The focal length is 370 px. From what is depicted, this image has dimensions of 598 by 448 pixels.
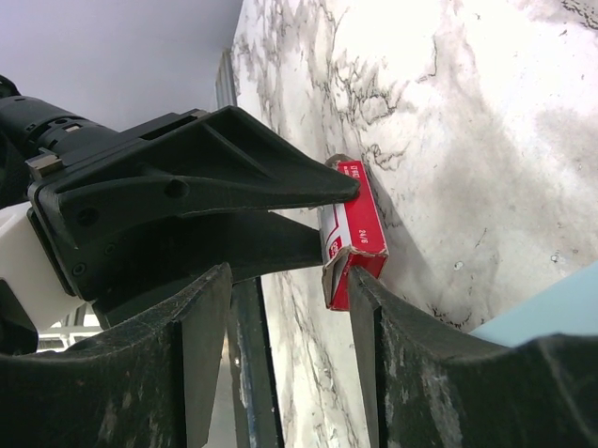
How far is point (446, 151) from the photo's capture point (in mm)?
144

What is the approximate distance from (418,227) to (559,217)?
5.8 centimetres

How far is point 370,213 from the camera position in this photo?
0.527ft

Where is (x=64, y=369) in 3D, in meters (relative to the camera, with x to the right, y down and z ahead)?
(-0.030, 0.019, 0.047)

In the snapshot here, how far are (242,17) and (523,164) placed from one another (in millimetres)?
480

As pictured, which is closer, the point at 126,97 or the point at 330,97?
the point at 330,97

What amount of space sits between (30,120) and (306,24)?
0.200 metres

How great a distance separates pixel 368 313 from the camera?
0.328ft

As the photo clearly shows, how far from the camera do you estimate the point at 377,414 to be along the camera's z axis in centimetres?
8.9

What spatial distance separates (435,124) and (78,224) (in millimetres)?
141

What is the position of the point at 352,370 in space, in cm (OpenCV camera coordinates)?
(2.9, 7.9, 19.8)

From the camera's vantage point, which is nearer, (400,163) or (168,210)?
(168,210)

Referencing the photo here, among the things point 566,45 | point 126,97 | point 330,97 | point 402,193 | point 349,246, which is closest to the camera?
point 566,45

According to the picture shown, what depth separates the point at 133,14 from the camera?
1.734ft

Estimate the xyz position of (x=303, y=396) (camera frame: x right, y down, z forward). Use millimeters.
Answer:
(3, 120, 253)

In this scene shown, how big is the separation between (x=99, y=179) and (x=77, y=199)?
1.4 cm

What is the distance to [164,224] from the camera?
0.602 ft

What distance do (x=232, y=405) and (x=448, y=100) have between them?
15.82 inches

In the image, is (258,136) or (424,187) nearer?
(424,187)

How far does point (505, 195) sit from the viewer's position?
0.118 metres

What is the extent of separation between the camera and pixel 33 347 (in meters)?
0.162

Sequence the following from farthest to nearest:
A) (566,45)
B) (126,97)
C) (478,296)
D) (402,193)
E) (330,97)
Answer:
1. (126,97)
2. (330,97)
3. (402,193)
4. (478,296)
5. (566,45)

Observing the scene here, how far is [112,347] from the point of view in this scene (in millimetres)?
70
